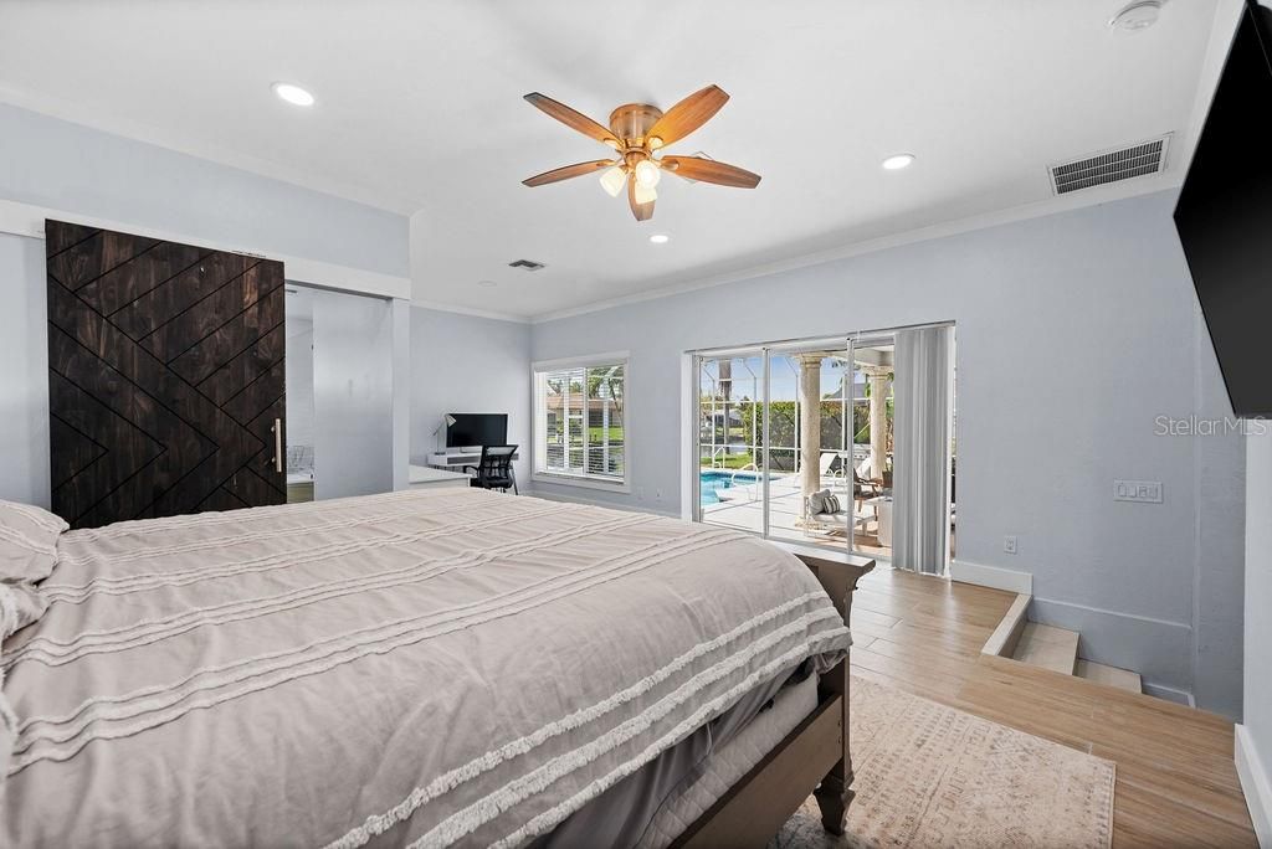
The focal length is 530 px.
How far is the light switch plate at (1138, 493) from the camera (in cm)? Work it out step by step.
Opposite edges: (1113, 490), (1163, 492)
Actual size ≈ 30.8 cm
Size in pixels = √((1163 − 1113)² + (492 − 490)²) = 50 px
Distance = focal length × actual size ÷ size in pixels = 530 × 30.8 ÷ 50 = 326.5 cm
